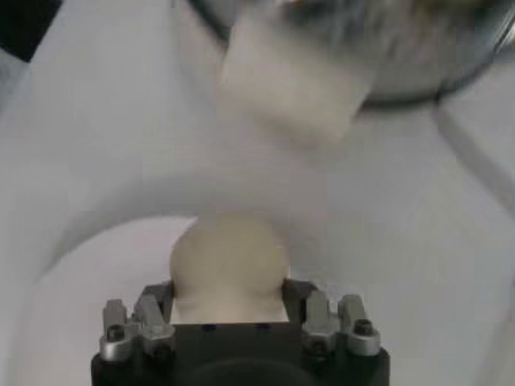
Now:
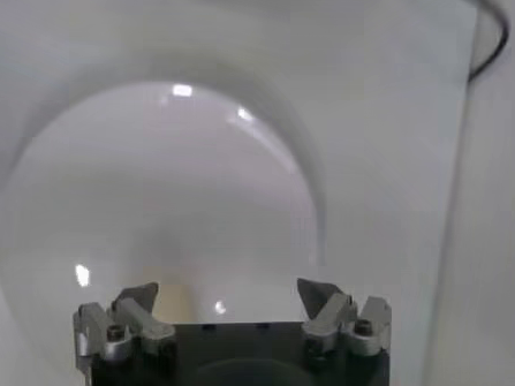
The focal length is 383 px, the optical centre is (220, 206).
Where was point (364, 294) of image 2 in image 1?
out of view
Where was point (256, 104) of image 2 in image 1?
[293, 255]
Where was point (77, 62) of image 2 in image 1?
[135, 175]
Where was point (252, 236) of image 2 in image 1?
out of view
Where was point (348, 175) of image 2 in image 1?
hidden
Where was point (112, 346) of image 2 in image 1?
on the gripper
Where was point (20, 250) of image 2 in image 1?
[28, 345]
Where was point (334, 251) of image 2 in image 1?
out of view
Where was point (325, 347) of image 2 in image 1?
on the gripper
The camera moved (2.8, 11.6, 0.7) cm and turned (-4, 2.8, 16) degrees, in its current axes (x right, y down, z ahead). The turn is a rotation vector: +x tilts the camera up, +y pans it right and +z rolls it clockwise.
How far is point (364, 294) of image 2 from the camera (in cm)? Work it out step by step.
Match in image 1: out of view, so can't triangulate
Estimated depth ~ 43.9 cm
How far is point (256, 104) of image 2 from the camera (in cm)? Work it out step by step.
Match in image 1: (293, 255)
Lens distortion: small
Corrected for the turn = (293, 255) rotated by (4, -2.8, -16) degrees = (281, 209)
Shift in y = 209 - 104 = 105 px
Pixels from centre = 209 - 206 = 3 px
Depth = (focal length * move down - pixels from centre * move ahead) / shift = (383 * 11.6 - 3 * 0.7) / 105 = (4442.8 - 2.1) / 105 = 4440.7 / 105 = 42.3 cm
